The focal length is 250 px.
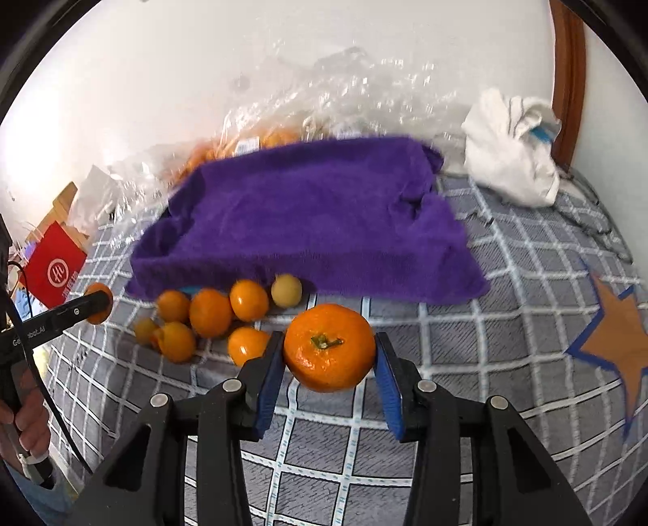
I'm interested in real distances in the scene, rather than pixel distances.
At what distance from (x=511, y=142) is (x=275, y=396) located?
0.31 m

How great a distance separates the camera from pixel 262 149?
321mm

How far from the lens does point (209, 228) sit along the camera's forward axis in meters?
0.28

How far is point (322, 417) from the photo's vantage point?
0.14 m

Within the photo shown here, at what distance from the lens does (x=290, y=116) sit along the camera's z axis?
37.6 cm

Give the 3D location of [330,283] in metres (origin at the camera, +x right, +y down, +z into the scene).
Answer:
(0.002, 0.006, 0.192)

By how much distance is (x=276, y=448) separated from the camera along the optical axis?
0.427ft

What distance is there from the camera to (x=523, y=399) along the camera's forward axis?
112 mm

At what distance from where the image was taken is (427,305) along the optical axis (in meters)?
0.17

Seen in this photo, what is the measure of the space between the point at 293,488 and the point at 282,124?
1.598 ft

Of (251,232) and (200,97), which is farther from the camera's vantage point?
(200,97)

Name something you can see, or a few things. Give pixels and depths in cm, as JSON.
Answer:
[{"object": "stemmed mandarin", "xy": [329, 347], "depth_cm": 9.8}]

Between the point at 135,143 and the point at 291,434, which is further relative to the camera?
the point at 135,143

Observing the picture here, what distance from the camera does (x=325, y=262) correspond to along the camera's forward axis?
18.3 cm

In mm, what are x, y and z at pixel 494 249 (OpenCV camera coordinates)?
(149, -24, 188)

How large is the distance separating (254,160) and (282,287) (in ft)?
0.78

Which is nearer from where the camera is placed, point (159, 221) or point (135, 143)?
point (159, 221)

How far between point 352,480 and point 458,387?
0.09m
